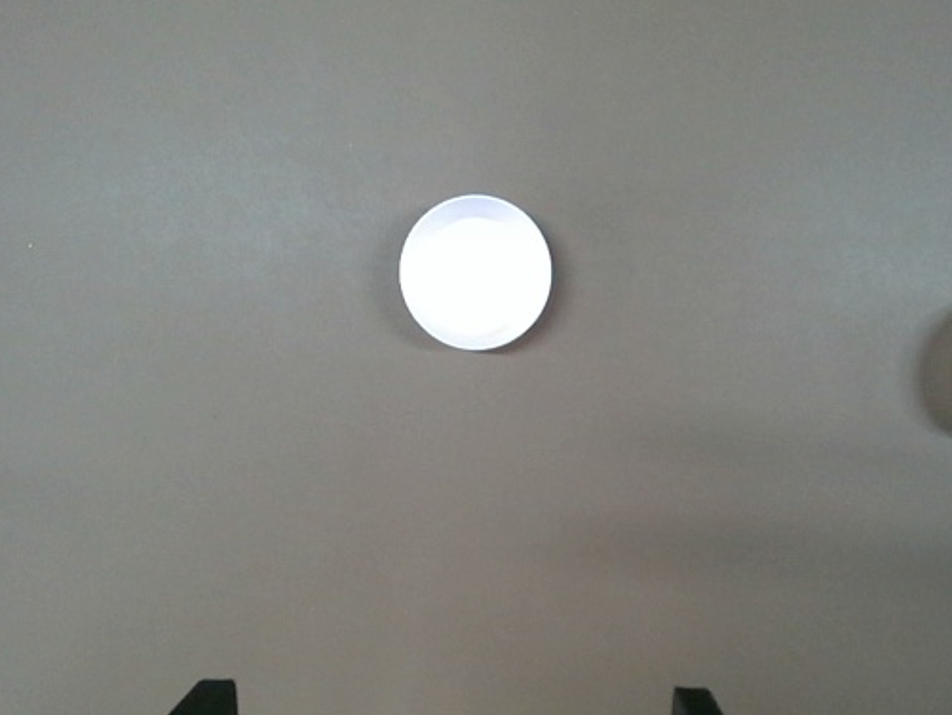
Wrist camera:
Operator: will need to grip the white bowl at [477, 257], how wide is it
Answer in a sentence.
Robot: I'd put it at 12.1 cm.
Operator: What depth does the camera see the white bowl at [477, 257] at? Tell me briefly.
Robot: 60.8 cm or so.
